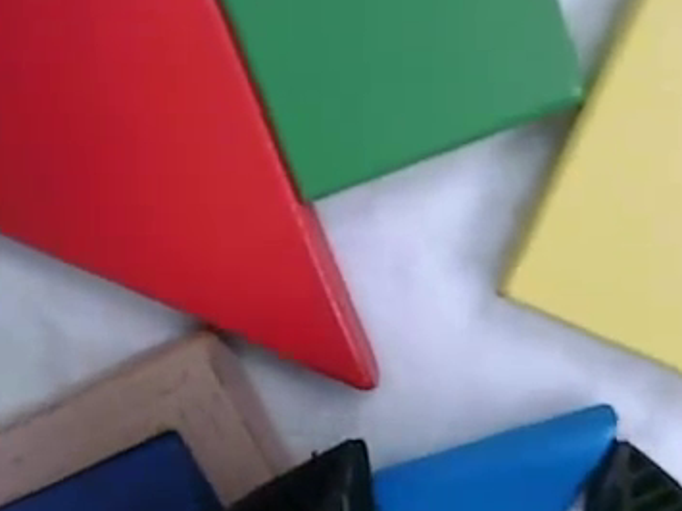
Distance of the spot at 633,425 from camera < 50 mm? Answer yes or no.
No.

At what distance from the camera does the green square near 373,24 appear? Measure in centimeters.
9.0 cm.

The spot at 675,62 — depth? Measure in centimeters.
8.7 cm.

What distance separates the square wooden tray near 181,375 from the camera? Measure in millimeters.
104 mm.

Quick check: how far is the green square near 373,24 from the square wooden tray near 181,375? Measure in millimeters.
46 mm.

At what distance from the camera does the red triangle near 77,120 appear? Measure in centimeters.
9.5 cm.

